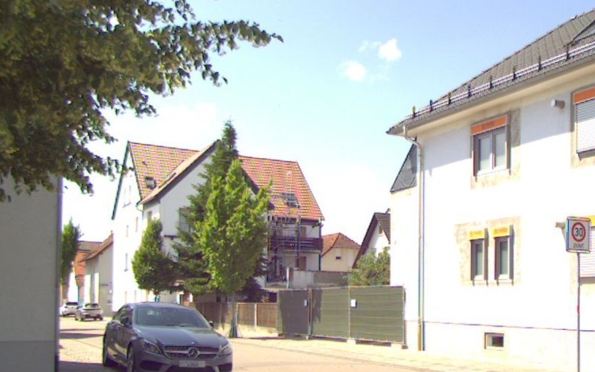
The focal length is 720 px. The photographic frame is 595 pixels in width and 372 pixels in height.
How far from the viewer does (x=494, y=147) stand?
64.3 feet

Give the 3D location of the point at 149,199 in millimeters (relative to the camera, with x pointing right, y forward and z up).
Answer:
(-10592, 52959, -1035)

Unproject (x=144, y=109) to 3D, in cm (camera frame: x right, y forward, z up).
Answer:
(-143, 704, 67)

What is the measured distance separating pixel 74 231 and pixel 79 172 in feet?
236

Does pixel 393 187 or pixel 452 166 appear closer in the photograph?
pixel 452 166

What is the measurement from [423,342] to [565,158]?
7.42 metres

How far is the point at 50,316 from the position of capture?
9.26m

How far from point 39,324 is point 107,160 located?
3008 millimetres

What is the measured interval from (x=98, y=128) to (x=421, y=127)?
16.3 m

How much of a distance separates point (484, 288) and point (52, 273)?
42.5 ft

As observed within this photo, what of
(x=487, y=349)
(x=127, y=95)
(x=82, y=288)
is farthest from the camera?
(x=82, y=288)

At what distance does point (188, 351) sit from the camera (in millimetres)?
12798

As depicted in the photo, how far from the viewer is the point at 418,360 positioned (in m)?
16.5

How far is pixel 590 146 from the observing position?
53.6 ft

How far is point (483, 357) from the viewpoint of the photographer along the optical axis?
17.0m

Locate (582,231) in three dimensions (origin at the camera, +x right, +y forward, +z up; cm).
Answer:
(575, 1408, -86)

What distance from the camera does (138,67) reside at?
14.2ft

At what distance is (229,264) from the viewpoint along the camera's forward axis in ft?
98.4

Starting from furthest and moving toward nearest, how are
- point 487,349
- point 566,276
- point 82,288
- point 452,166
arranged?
point 82,288, point 452,166, point 487,349, point 566,276

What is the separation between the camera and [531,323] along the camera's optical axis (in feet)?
57.5

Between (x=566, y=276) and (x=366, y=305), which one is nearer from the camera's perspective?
(x=566, y=276)

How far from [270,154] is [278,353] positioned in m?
48.6

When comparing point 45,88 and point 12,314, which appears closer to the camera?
point 45,88
